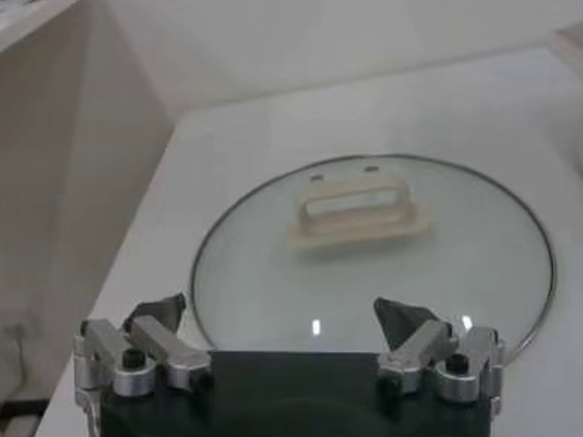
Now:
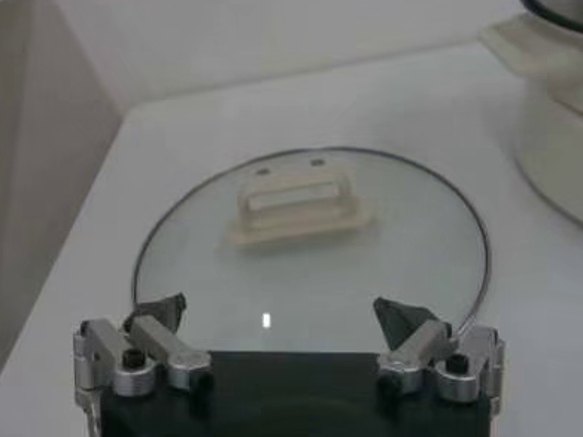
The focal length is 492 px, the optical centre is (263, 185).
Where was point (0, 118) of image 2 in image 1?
[57, 124]
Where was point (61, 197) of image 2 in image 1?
[112, 201]
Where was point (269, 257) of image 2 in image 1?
[323, 262]
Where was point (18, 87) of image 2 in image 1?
[74, 94]
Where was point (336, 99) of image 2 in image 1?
[386, 106]
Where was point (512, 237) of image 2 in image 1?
[577, 247]
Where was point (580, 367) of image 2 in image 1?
out of view
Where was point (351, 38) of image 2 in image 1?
[401, 44]
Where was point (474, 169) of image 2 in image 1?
[534, 177]
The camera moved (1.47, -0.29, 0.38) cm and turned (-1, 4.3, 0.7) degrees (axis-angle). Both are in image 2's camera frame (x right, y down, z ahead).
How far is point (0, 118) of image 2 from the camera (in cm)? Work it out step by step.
In image 1: (57, 124)
Lens distortion: small
Without the rotation = (57, 124) rotated by (1, -4.3, -0.7) degrees = (11, 116)
Shift in x = 11 - 0 = 11 px
Pixels from centre = 11 - 263 = -252 px
Depth = (focal length · move right - pixels from centre · move ahead) / shift = (492 · 1.47 - (-252) · 0.38) / 11 = (723.24 - (-95.76)) / 11 = 819 / 11 = 74.5 cm
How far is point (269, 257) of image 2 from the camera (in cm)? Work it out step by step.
In image 1: (323, 262)
Lens distortion: small
Without the rotation = (323, 262) rotated by (1, -4.3, -0.7) degrees = (287, 252)
Shift in x = 287 - 269 = 18 px
Pixels from centre = 287 - 263 = 24 px
Depth = (focal length · move right - pixels from centre · move ahead) / shift = (492 · 1.47 - 24 · 0.38) / 18 = (723.24 - 9.12) / 18 = 714.12 / 18 = 39.7 cm
